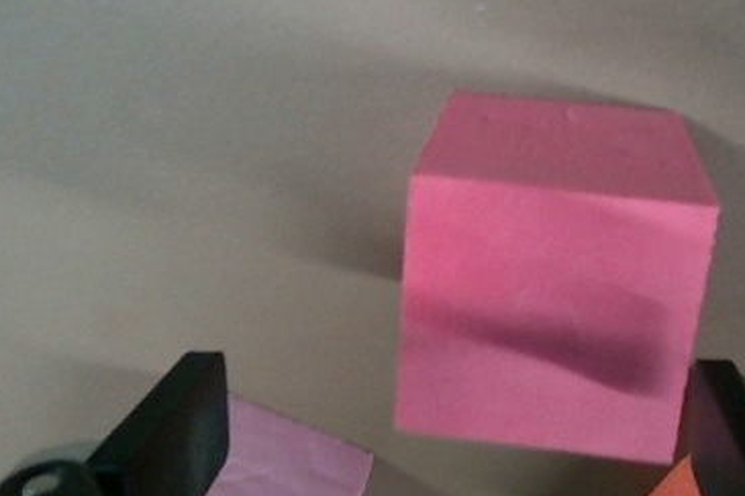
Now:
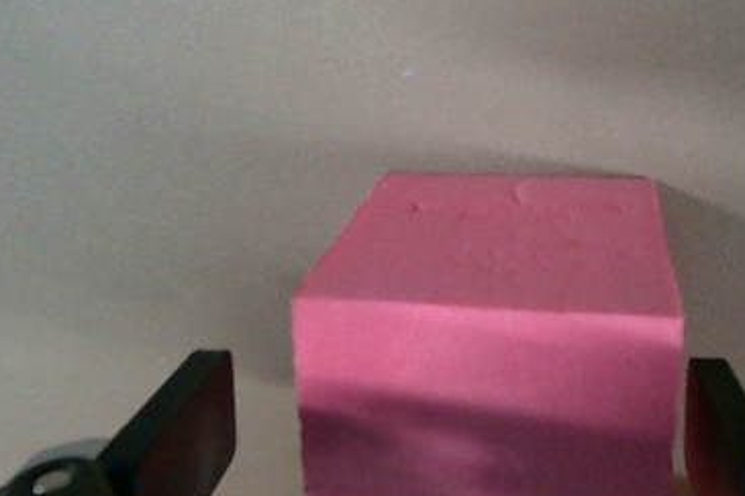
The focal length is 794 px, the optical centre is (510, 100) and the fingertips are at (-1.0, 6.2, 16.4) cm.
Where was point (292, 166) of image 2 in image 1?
[369, 80]
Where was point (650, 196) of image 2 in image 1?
[677, 125]
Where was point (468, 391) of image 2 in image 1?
[545, 253]
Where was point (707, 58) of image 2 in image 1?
[732, 15]
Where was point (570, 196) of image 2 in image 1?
[613, 120]
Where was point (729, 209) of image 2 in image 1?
[738, 142]
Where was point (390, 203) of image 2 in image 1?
[465, 114]
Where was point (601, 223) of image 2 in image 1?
[642, 140]
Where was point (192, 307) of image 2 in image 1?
[269, 196]
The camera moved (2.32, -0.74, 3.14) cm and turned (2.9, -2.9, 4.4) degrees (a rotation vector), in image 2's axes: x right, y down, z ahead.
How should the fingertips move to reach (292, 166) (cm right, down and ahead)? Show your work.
In image 1: (369, 80)
Lens distortion: small
Corrected for the turn = (369, 80) rotated by (-2.9, 2.9, -4.4) degrees = (410, 129)
Shift in x = 410 - 292 = 118 px
Pixels from centre = 410 - 510 = -100 px
Depth = (focal length * move right - pixels from centre * move ahead) / shift = (794 * 2.32 - (-100) * 3.14) / 118 = (1842.08 - (-314)) / 118 = 2156.08 / 118 = 18.3 cm
Right of the camera = (x - centre x) * depth / focal length = (292 - 510) * 18.3 / 794 = -5.0 cm
Down from the camera = (y - centre y) * depth / focal length = (166 - 100) * 18.3 / 794 = 1.5 cm
Offset = (right, down, depth) - fingertips = (-5.0, 1.5, 18.3) - (-1.0, 6.2, 16.4) = (-4.0, -4.7, 1.9) cm
Between the fingers? no
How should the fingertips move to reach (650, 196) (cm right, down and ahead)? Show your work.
In image 1: (677, 125)
Lens distortion: small
Corrected for the turn = (677, 125) rotated by (-2.9, 2.9, -4.4) degrees = (723, 151)
Shift in x = 723 - 650 = 73 px
Pixels from centre = 723 - 510 = 213 px
Depth = (focal length * move right - pixels from centre * move ahead) / shift = (794 * 2.32 - 213 * 3.14) / 73 = (1842.08 - 668.82) / 73 = 1173.26 / 73 = 16.1 cm
Right of the camera = (x - centre x) * depth / focal length = (650 - 510) * 16.1 / 794 = 2.8 cm
Down from the camera = (y - centre y) * depth / focal length = (196 - 100) * 16.1 / 794 = 1.9 cm
Offset = (right, down, depth) - fingertips = (2.8, 1.9, 16.1) - (-1.0, 6.2, 16.4) = (3.8, -4.3, -0.3) cm
Between the fingers? no
